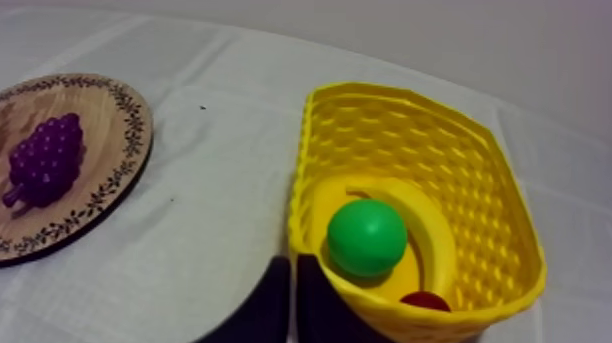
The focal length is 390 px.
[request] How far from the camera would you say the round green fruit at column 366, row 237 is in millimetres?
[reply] Roughly 283 mm.
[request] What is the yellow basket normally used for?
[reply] It is normally used for holding or carrying items.
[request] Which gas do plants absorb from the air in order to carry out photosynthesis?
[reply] Carbon dioxide
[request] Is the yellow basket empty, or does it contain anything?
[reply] The basket contains several objects.
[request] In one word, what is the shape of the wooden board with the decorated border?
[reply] Round
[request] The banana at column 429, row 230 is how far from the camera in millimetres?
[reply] It's about 329 mm away.
